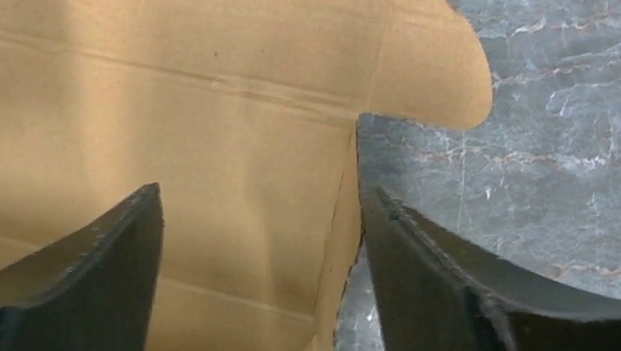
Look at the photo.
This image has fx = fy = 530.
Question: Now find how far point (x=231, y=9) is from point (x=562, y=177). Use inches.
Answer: About 6.3 inches

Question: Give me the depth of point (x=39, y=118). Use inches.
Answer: About 7.9 inches

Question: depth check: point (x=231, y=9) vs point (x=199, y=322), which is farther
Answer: Point (x=199, y=322)

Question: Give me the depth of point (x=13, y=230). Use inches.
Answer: About 8.9 inches

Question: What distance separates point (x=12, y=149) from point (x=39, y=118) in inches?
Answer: About 0.8 inches

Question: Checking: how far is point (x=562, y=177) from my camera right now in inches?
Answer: About 9.4 inches

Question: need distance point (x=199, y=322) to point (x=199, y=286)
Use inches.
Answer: About 0.7 inches

